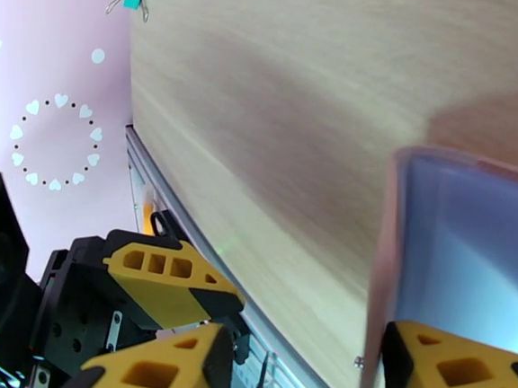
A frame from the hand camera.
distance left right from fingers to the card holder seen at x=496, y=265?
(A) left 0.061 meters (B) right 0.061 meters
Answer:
B
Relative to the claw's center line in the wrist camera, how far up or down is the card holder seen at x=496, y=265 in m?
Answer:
up 0.003 meters
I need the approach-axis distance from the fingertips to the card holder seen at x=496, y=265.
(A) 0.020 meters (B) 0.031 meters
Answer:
A
